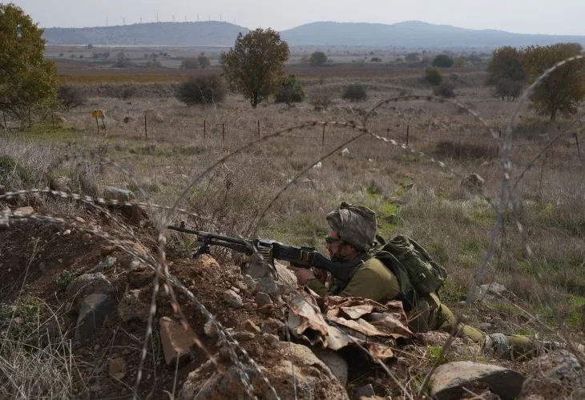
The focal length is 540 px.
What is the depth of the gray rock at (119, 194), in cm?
576.2
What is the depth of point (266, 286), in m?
3.136
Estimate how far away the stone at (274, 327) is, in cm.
268.0
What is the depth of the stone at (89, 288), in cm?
331.6
